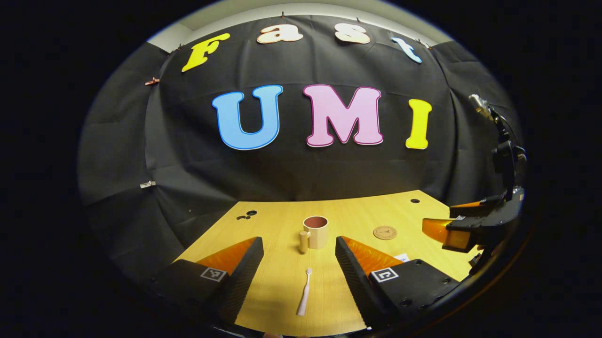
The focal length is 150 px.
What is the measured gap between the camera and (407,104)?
0.538 metres

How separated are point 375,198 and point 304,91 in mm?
688

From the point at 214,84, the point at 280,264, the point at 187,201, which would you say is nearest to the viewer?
the point at 280,264

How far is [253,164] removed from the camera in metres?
0.665

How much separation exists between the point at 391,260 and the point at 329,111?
2.012ft

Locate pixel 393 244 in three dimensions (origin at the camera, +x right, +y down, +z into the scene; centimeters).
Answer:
(30.3, 26.6, 36.9)

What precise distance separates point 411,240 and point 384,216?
0.198m

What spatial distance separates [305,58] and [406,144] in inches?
26.21

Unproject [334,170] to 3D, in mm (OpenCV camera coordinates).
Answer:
(155, -10, 677)

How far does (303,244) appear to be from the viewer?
0.367 metres

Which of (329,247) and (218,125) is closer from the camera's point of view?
(329,247)

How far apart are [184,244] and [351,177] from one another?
0.984m

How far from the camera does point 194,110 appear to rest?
557mm

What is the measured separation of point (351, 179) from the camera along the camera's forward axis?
692 mm

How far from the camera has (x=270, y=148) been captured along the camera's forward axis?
637 mm

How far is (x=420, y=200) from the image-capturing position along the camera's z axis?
63.0 centimetres

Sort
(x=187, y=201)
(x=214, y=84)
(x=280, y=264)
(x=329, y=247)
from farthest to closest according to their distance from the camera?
(x=187, y=201) → (x=214, y=84) → (x=329, y=247) → (x=280, y=264)

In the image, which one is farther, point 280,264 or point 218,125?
point 218,125

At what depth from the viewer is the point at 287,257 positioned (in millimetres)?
371

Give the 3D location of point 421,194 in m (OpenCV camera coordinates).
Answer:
(0.741, 0.151, 0.701)

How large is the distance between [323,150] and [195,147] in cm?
63.1

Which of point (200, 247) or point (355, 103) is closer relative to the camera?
point (200, 247)

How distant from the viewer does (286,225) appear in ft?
1.781
